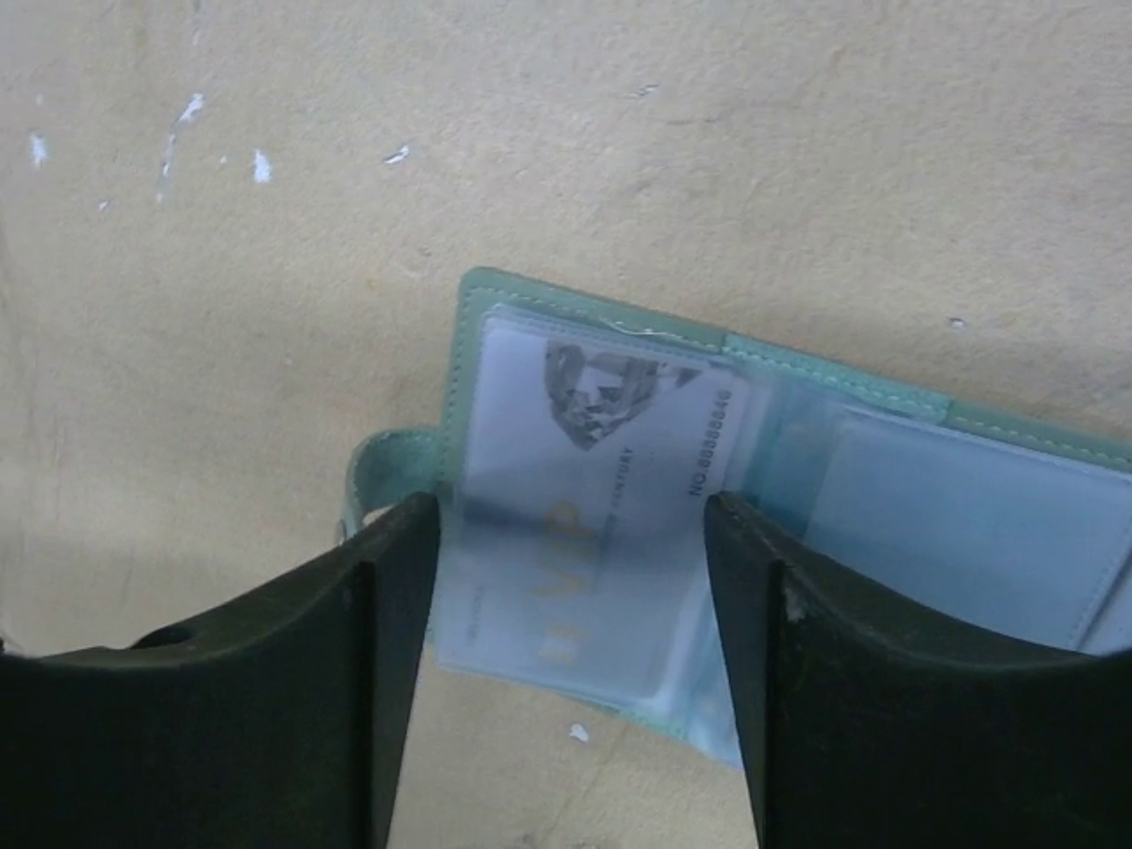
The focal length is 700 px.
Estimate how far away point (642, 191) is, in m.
0.135
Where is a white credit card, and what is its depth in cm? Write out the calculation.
Position in the image: (572, 591)
Edges: (457, 490), (701, 534)
Size in the image = √((701 − 457)² + (534 − 490)²) = 248 px
Physical size ≈ 5.5 cm
Depth = focal length × physical size ÷ size in the image = 700 × 5.5 ÷ 248 = 15.5 cm
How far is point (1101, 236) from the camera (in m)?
0.114
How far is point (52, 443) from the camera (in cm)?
21.9
